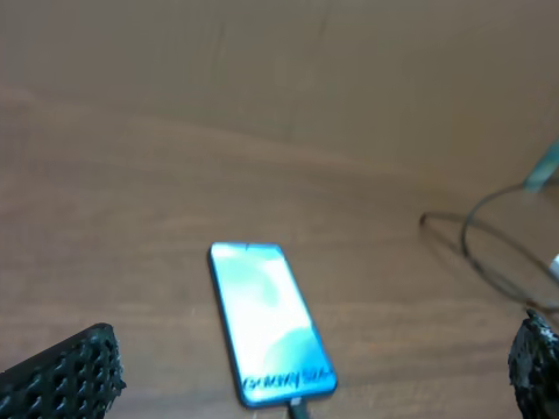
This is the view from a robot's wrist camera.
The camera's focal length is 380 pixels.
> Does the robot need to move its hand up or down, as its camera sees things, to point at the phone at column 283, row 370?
down
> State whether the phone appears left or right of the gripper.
left
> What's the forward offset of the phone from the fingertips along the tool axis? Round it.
0.12 m
